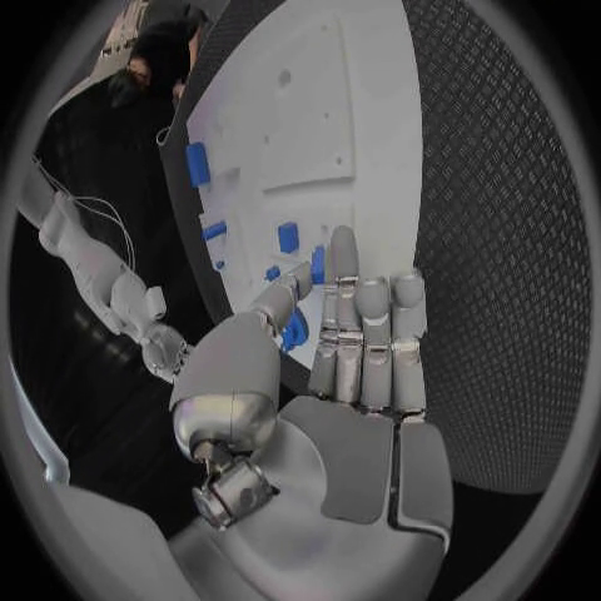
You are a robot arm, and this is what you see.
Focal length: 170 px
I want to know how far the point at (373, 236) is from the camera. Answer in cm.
12.5

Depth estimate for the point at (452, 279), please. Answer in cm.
9.9

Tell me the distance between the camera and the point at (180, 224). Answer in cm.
47.3

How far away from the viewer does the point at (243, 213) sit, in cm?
21.8

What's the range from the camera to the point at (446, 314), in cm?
11.1

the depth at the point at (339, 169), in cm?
11.2

